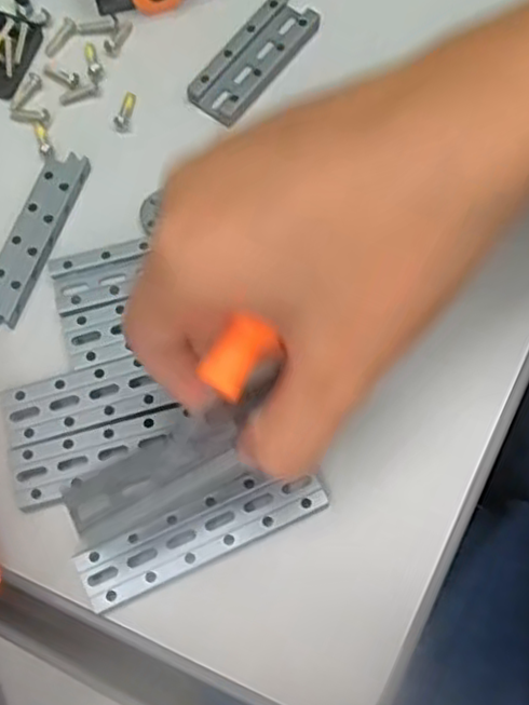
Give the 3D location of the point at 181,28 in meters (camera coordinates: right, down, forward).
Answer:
(-0.038, -0.140, 0.364)

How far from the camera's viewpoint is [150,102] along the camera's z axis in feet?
1.146

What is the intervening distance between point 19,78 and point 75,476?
0.185 meters

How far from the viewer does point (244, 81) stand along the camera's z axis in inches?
13.52

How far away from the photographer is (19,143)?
340 mm

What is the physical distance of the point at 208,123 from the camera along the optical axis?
34.3cm

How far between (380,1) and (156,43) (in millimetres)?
104

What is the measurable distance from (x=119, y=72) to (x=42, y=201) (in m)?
0.074

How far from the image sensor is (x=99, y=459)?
0.273 meters

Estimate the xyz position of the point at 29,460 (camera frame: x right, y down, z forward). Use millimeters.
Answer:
(-90, 43, 273)

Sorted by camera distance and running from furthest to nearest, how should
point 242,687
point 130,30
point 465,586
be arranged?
1. point 465,586
2. point 130,30
3. point 242,687

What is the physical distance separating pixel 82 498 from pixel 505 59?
16.9 centimetres

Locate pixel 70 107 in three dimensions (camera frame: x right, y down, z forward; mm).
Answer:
(-86, -103, 344)

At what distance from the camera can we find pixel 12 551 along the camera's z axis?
0.265 meters

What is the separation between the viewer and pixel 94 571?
255mm

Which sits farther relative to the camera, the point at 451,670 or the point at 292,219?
the point at 451,670

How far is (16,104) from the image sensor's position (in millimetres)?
343

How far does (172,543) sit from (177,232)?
0.123 m

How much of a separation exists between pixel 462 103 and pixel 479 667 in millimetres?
319

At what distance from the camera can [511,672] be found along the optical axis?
1.266 ft

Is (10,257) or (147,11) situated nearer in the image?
(10,257)

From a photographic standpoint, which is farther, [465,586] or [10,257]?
[465,586]

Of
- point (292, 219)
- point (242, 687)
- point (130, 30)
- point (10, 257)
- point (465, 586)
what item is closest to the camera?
point (292, 219)
